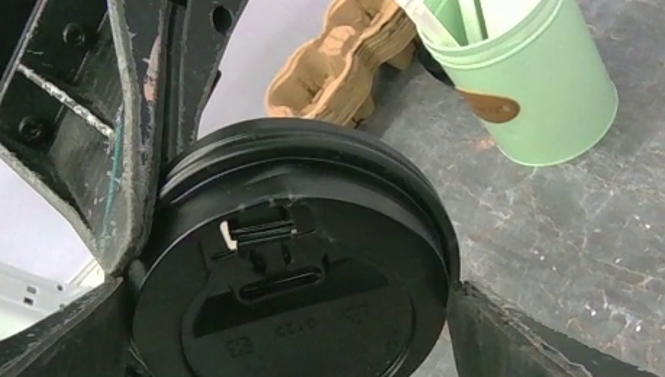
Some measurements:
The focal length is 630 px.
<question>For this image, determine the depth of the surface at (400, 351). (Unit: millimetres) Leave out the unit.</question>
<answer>159</answer>
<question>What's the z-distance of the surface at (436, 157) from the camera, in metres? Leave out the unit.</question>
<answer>0.619</answer>
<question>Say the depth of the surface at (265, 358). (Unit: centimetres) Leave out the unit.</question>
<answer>15.5</answer>
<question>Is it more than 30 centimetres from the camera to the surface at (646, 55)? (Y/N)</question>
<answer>Y</answer>
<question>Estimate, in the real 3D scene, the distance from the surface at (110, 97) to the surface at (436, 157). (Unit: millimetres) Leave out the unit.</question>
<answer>485</answer>
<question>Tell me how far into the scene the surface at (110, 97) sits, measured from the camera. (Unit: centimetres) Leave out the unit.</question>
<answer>15.9</answer>
